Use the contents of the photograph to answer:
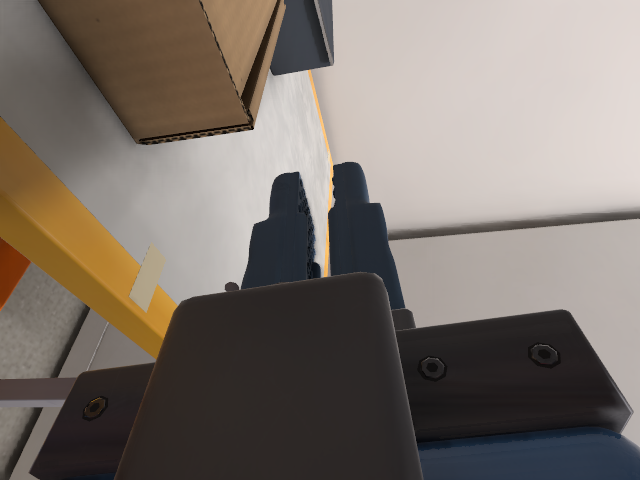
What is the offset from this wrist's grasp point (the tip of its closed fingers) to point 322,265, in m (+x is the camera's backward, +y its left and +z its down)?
(-0.510, -0.003, 0.059)

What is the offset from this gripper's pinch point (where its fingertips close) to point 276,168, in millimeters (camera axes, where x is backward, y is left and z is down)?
(-300, 51, -65)

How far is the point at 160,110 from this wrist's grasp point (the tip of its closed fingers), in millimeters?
96

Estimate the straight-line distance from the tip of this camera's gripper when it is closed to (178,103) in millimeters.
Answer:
88

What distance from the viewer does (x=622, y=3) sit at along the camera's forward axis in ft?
2.066

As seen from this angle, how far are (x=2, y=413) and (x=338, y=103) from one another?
0.988m

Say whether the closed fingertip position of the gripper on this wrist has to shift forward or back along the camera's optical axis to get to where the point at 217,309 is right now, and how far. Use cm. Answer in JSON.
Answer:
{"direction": "back", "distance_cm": 10.1}

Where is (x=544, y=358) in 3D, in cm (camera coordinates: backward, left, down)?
(-6.4, -3.6, 1.9)

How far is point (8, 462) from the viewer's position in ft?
2.910

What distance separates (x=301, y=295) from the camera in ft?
0.180

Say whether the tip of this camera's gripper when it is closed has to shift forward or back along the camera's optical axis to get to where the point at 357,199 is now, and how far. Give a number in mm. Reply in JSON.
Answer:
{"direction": "back", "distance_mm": 31}

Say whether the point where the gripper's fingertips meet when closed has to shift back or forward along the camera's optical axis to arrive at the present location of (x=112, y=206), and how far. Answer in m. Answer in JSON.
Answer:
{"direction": "forward", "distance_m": 0.031}

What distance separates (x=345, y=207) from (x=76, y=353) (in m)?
1.140

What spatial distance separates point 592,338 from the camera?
0.786 metres

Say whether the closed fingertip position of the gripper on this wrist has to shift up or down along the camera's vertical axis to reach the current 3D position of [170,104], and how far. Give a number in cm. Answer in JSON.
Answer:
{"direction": "up", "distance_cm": 4.7}

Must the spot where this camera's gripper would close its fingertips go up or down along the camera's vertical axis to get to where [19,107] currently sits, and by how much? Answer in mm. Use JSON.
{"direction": "up", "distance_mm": 32}

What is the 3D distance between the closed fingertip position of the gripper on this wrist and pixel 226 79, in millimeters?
72

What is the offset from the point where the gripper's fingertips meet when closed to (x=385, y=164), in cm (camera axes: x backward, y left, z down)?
(-74.8, -14.7, -15.4)

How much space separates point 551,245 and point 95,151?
991 millimetres

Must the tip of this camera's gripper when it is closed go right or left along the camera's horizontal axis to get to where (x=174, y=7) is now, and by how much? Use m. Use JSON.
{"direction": "left", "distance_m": 0.057}
